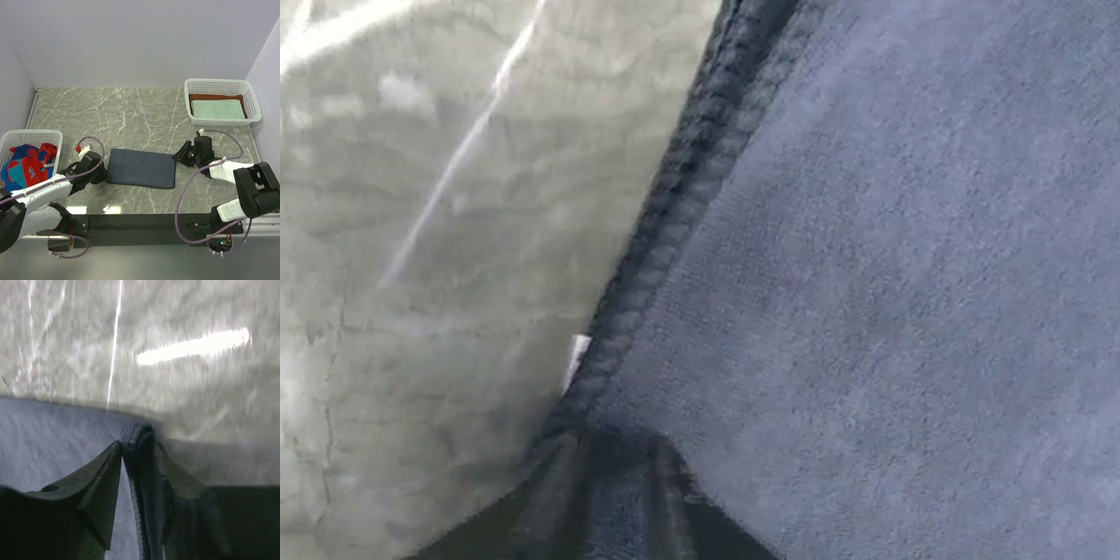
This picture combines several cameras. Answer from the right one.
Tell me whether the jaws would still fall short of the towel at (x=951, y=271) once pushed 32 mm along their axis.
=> yes
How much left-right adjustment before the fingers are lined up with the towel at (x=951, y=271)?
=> right by 78 mm
